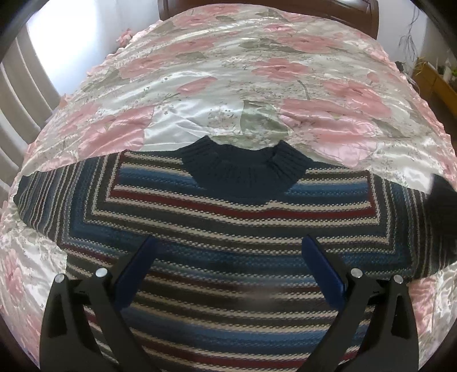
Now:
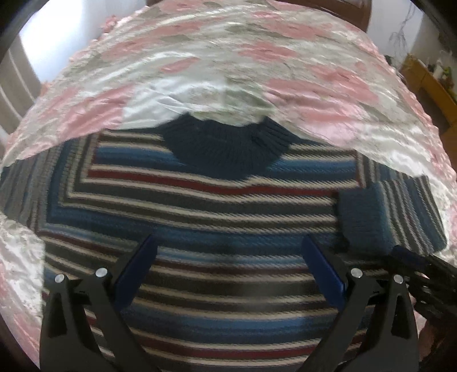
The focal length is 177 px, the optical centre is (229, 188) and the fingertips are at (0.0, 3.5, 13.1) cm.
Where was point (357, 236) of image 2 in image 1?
[367, 255]
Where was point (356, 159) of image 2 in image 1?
[369, 179]
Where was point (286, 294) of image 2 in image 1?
[294, 309]
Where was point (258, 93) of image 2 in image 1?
[274, 115]
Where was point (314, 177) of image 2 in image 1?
[327, 200]
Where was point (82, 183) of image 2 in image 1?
[104, 202]
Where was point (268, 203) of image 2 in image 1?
[282, 226]
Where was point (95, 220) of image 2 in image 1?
[116, 237]
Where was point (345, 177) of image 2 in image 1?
[358, 198]
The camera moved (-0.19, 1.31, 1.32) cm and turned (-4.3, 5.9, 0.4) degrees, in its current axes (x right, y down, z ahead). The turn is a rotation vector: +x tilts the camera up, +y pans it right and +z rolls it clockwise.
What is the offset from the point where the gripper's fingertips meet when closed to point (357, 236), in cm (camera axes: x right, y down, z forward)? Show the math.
Same point in image 1: (367, 255)
Lens distortion: too large to triangulate
Depth by eye ~ 17.3 cm
Right of the camera ~ 16.1 cm
Down from the camera ~ 6.0 cm
From the fingertips = (right, down, depth) - fingertips = (16.1, 6.0, 17.3) - (0.0, 3.5, 13.1) = (16.1, 2.5, 4.2) cm
If I closed now, would that point be between the fingertips? no
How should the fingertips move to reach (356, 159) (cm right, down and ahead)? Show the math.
Same point in image 1: (369, 179)
Lens distortion: too large to triangulate
Depth by eye ~ 22.1 cm
Right of the camera ~ 19.9 cm
Down from the camera ~ -4.6 cm
From the fingertips = (right, down, depth) - fingertips = (19.9, -4.6, 22.1) - (0.0, 3.5, 13.1) = (19.9, -8.1, 9.0) cm
If I closed now, would that point be between the fingertips? no
